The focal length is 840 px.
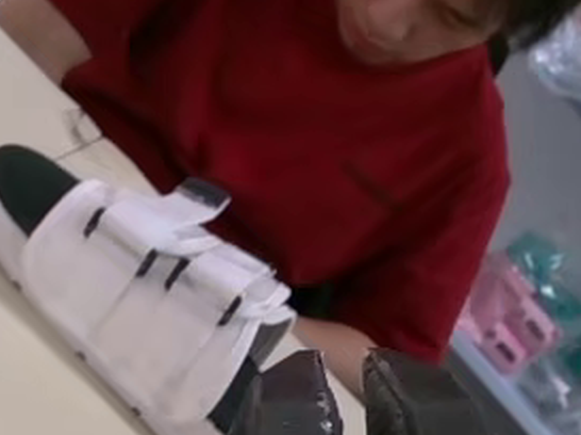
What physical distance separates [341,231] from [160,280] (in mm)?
513

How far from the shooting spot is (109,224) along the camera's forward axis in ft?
1.149

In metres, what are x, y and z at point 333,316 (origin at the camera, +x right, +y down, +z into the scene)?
(0.046, 0.109, 0.906)

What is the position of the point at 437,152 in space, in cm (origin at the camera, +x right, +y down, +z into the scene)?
(14.3, -6.1, 83.4)

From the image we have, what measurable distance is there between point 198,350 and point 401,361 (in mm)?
269

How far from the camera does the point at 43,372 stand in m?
0.331

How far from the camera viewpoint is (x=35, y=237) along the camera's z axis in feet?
1.157

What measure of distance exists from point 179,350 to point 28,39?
1.623 feet

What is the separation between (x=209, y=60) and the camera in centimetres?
81.7

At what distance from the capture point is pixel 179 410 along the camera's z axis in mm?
352

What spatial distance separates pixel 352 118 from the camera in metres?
0.823

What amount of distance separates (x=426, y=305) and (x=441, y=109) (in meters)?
0.201

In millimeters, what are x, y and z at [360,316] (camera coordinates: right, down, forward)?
(75, 107, 893)

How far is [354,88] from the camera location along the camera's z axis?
81.5 cm

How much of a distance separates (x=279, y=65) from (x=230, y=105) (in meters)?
0.061

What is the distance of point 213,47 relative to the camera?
814 millimetres

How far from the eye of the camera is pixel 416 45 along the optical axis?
28.84 inches

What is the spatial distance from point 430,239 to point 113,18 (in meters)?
0.375
